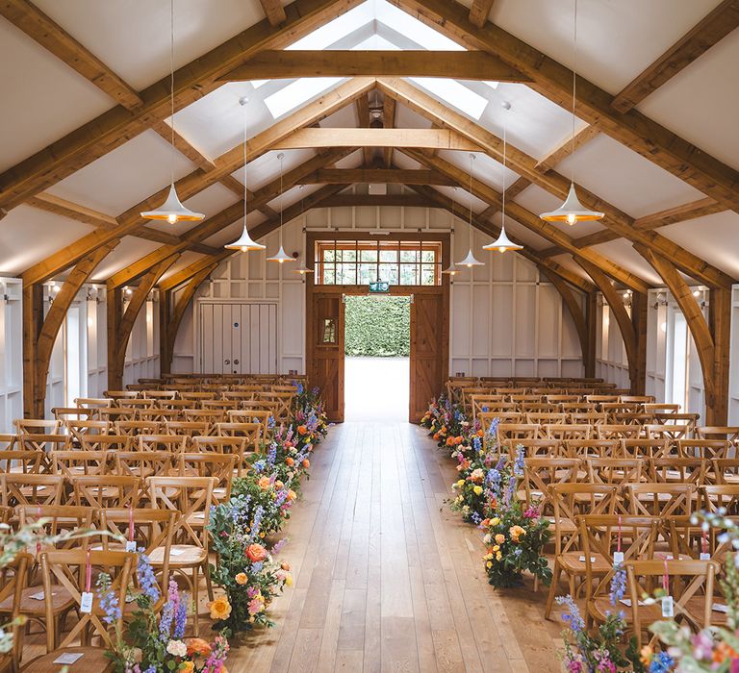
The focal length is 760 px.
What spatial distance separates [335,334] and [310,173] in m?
3.93

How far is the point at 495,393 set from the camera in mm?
12117

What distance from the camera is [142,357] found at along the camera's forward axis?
15078 millimetres

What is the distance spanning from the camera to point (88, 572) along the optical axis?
143 inches

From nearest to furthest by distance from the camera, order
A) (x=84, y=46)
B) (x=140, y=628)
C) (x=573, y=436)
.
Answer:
(x=140, y=628), (x=84, y=46), (x=573, y=436)

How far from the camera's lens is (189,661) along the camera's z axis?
11.7ft

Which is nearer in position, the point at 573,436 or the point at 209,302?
the point at 573,436

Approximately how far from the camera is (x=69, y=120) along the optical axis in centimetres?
670

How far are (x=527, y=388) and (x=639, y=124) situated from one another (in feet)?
22.1

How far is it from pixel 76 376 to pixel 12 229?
4.47m

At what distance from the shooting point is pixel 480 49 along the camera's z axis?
23.0ft

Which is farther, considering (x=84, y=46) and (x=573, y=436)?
(x=573, y=436)

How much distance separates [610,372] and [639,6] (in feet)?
34.8

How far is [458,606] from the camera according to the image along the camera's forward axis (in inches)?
231

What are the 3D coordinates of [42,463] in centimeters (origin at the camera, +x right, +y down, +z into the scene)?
(-330, 129, 770)

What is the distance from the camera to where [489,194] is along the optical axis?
41.4ft

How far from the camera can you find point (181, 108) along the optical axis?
717 cm

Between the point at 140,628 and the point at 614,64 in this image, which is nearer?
the point at 140,628

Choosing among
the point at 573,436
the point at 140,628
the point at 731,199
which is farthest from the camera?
the point at 573,436

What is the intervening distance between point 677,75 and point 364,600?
4666 millimetres

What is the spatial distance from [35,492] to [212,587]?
4.98ft

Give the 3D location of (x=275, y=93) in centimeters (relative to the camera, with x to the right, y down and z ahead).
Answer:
(-112, -291, 914)

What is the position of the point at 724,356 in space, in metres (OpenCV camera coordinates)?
(4.50, 0.25, 9.70)
